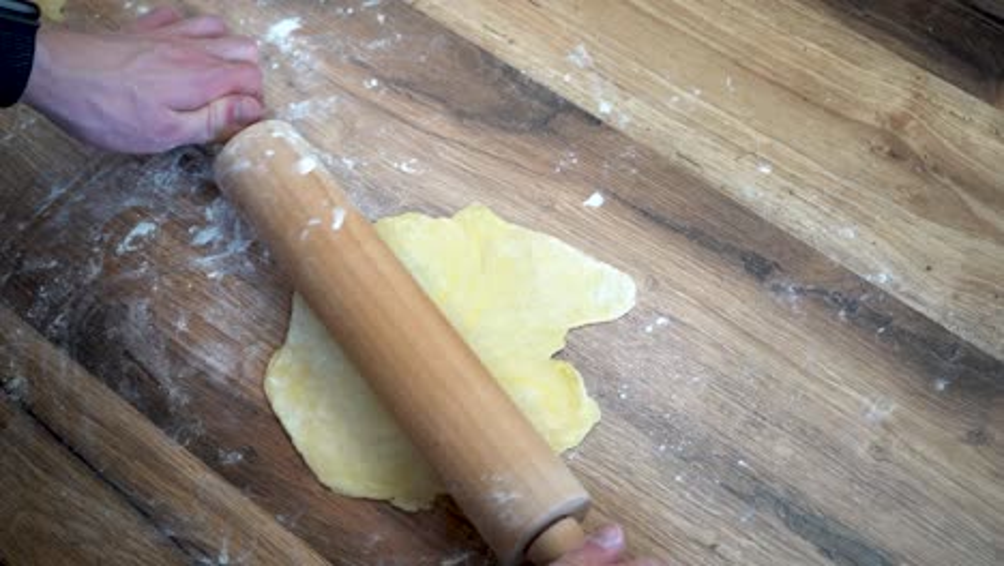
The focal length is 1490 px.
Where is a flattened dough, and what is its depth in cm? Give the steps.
Position in the image: (485, 309)
Edge pixels: (297, 442), (597, 262)
Apparent size = √((597 − 297)² + (442 − 262)²) = 350 px
Actual size ≈ 19.5 cm
Depth = focal length × actual size / apparent size = 1490 × 19.5 / 350 = 83.0 cm
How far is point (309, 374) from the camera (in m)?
0.821
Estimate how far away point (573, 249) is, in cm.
86.0
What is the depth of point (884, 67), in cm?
93.3
